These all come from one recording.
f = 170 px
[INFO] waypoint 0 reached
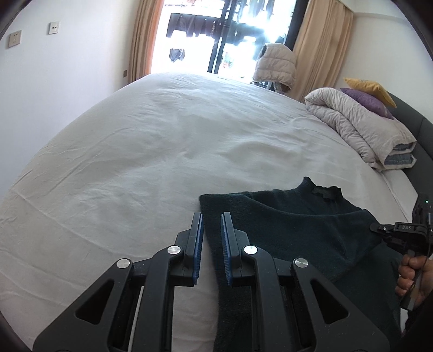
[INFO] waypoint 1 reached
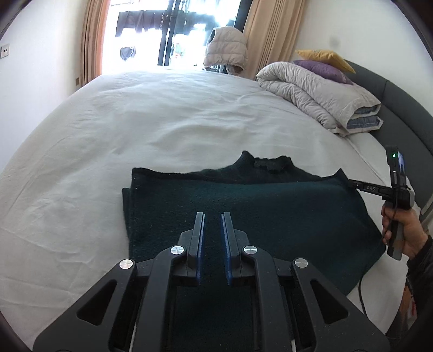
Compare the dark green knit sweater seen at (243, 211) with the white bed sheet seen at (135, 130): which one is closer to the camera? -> dark green knit sweater
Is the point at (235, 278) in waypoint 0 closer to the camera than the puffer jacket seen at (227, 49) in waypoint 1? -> Yes
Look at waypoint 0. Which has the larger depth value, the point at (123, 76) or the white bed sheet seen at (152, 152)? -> point at (123, 76)
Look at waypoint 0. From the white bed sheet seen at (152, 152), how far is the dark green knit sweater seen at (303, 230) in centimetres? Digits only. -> 28.8
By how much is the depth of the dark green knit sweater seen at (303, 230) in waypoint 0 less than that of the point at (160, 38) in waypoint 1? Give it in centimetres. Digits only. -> 150.0
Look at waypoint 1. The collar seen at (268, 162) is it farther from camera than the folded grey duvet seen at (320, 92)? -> No
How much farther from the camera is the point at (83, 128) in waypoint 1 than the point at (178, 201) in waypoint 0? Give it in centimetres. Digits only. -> 8.5
